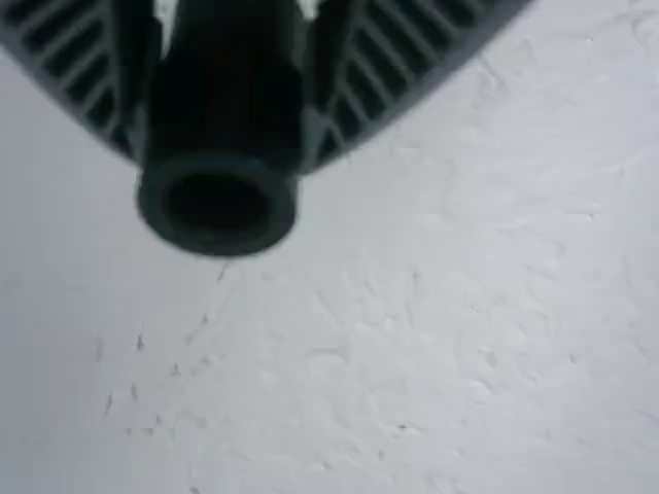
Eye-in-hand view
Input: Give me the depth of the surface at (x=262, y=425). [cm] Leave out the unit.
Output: 23.5
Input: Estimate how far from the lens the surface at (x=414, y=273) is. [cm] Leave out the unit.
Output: 23.6
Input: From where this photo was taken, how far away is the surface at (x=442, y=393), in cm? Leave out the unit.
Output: 22.3
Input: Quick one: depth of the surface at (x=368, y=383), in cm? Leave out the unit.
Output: 23.0
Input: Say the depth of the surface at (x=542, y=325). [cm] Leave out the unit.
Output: 22.1
